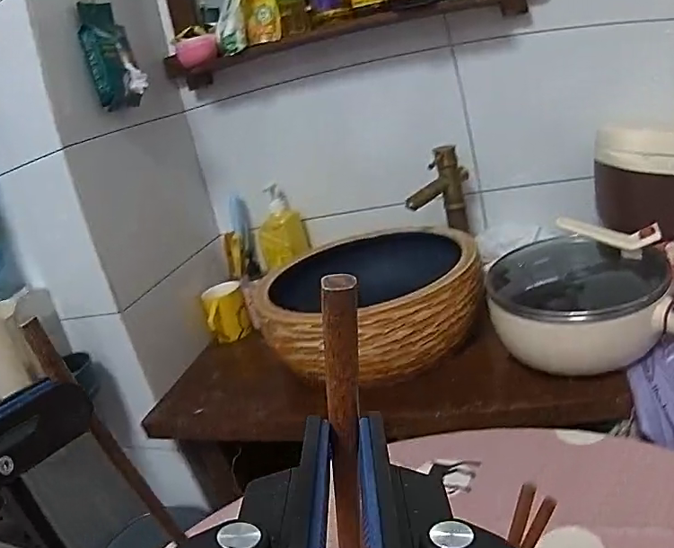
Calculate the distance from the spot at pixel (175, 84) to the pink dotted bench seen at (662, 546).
approx. 120.3 cm
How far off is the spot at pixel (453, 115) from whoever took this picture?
approx. 103.5 cm
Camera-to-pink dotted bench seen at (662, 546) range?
approx. 41.6 cm
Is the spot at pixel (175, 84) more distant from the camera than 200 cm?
no
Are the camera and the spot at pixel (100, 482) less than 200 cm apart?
yes
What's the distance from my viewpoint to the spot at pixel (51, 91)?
approx. 78.4 cm
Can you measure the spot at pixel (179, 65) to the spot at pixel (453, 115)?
approx. 56.6 cm
